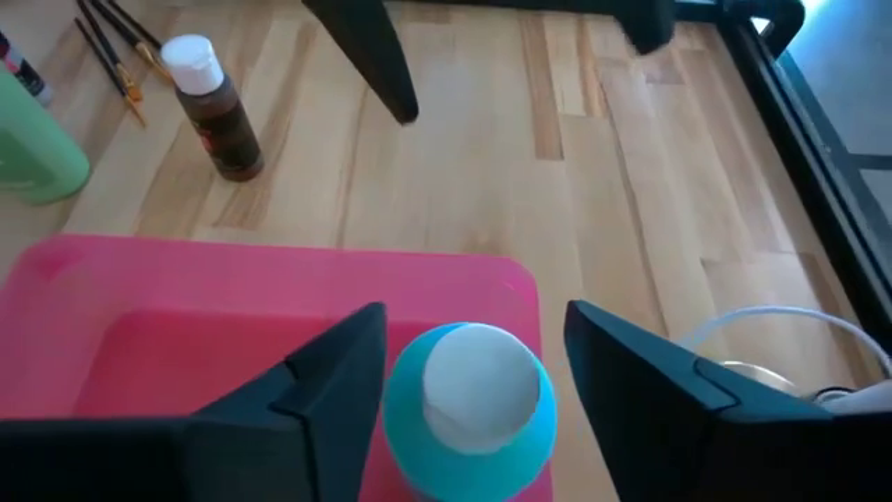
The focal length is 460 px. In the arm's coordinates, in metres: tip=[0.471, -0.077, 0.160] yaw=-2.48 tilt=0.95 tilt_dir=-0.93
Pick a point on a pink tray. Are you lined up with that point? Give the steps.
Pink tray: pixel (265, 301)
Spot straight below the gripper: (487, 324)
Gap right in the picture ≈ -0.113 m
Gap up in the picture ≈ 0.078 m
Picture right, in the arm's axes = (cos(yaw), sin(yaw)) = (cos(-2.48), sin(-2.48)) = (-0.789, -0.614)
Picture up, in the arm's axes = (-sin(yaw), cos(yaw)) = (0.614, -0.789)
Move = gap right · picture right + gap up · picture up = -0.113 · (-0.789, -0.614) + 0.078 · (0.614, -0.789) = (0.137, 0.008) m
Target = tip + move = (0.471, -0.077) + (0.137, 0.008) = (0.608, -0.069) m
Length of the move = √(0.137² + 0.008²) = 0.137 m
Lined up (within 0.02 m)? 0.137 ≥ 0.02, so no
